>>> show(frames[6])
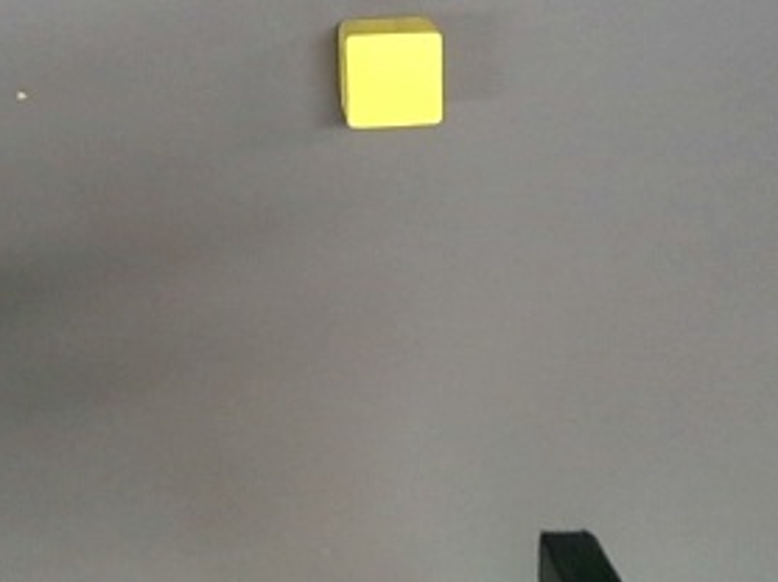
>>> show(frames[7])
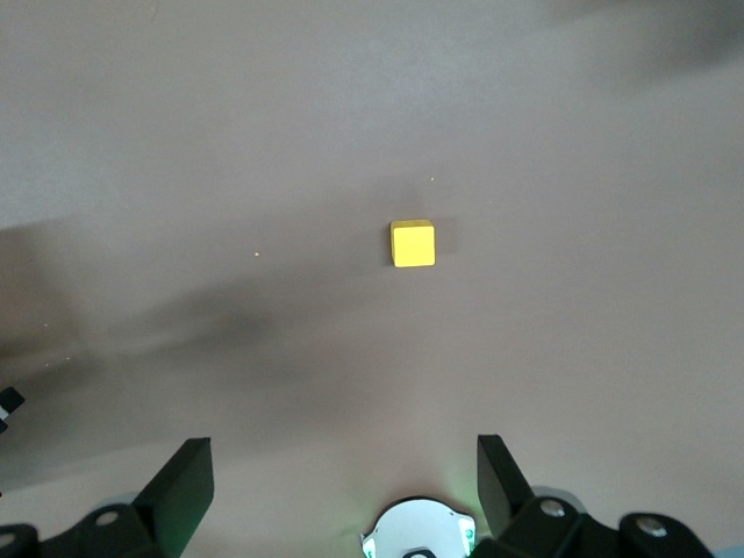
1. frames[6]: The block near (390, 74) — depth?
55.6 centimeters.
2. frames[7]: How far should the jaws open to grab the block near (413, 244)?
5.3 centimeters.
